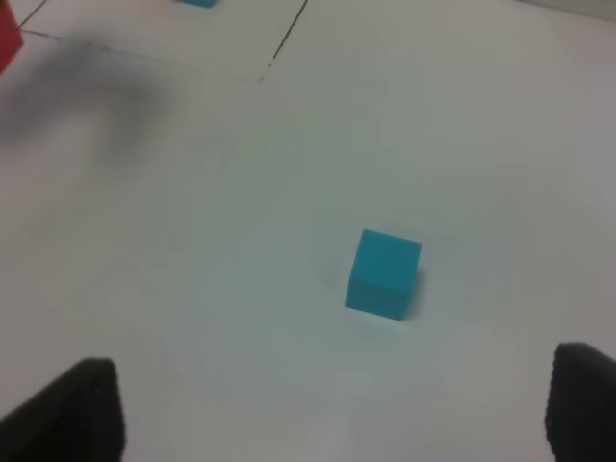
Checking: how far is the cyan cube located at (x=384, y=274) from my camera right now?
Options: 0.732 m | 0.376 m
0.376 m
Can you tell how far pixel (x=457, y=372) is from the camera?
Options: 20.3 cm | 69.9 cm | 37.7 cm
37.7 cm
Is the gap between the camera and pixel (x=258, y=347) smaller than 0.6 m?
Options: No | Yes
Yes
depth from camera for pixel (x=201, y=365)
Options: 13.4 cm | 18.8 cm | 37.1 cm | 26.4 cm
37.1 cm
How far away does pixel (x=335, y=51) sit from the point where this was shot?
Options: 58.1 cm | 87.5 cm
58.1 cm
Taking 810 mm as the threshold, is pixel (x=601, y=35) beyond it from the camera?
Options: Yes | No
No
